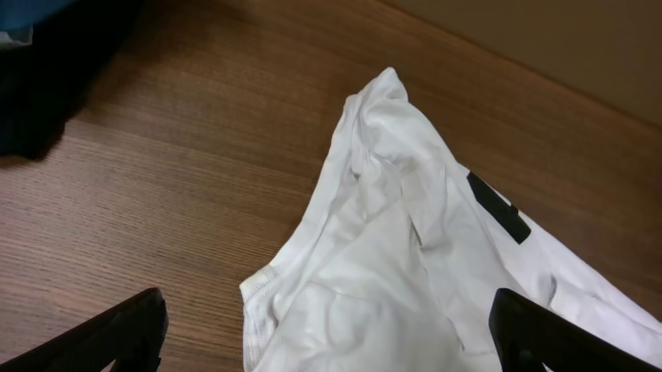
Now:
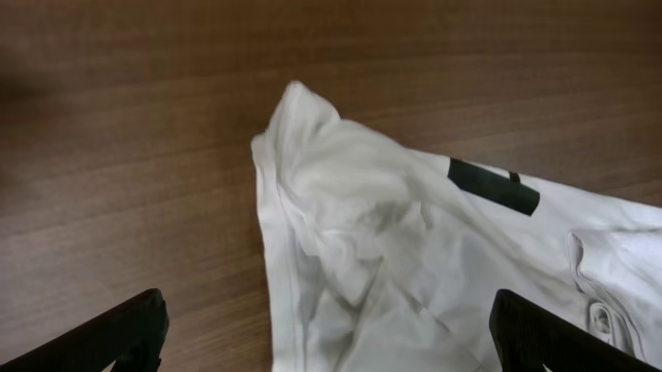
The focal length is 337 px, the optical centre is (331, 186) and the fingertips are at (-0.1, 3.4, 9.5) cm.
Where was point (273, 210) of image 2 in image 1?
[343, 136]
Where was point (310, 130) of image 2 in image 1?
[390, 92]
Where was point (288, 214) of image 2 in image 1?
[352, 141]
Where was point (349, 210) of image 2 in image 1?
[393, 148]
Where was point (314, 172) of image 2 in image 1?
[381, 118]
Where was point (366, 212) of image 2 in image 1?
[404, 157]
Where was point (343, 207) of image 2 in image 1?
[391, 145]
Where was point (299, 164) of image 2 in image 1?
[375, 106]
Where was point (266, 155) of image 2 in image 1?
[354, 103]
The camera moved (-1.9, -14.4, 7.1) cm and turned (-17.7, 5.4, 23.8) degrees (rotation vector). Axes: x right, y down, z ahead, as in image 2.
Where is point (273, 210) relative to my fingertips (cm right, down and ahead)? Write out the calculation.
In image 1: (343, 136)
Lens distortion: small
Without the rotation = (343, 136) rotated by (17.7, -5.4, -23.8) degrees = (265, 30)
Parallax in y = 30 - 210 = -180 px
Pixels from centre = 30 - 186 = -156 px
Depth = (focal length × move down - pixels from centre × move ahead) / parallax = (337 × (-14.4) - (-156) × 7.1) / (-180) = (-4852.8 - (-1107.6)) / (-180) = -3745.2 / (-180) = 20.8 cm
Right of the camera = (x - centre x) × depth / focal length = (273 - 331) × 20.8 / 337 = -3.6 cm
Down from the camera = (y - centre y) × depth / focal length = (210 - 186) × 20.8 / 337 = 1.5 cm
From the fingertips = (right, down, depth) - fingertips = (-3.6, 1.5, 20.8) - (-0.1, 3.4, 9.5) = (-3.5, -1.9, 11.3) cm
If I closed now, would that point be between the fingertips? no
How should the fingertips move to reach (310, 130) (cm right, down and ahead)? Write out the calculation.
In image 1: (390, 92)
Lens distortion: small
Without the rotation = (390, 92) rotated by (17.7, -5.4, -23.8) degrees = (292, -44)
Parallax in y = -44 - 130 = -174 px
Pixels from centre = -44 - 186 = -230 px
Depth = (focal length × move down - pixels from centre × move ahead) / parallax = (337 × (-14.4) - (-230) × 7.1) / (-174) = (-4852.8 - (-1633)) / (-174) = -3219.8 / (-174) = 18.5 cm
Right of the camera = (x - centre x) × depth / focal length = (310 - 331) × 18.5 / 337 = -1.2 cm
Down from the camera = (y - centre y) × depth / focal length = (130 - 186) × 18.5 / 337 = -3.1 cm
From the fingertips = (right, down, depth) - fingertips = (-1.2, -3.1, 18.5) - (-0.1, 3.4, 9.5) = (-1.1, -6.5, 9.0) cm
If I closed now, would that point be between the fingertips? no
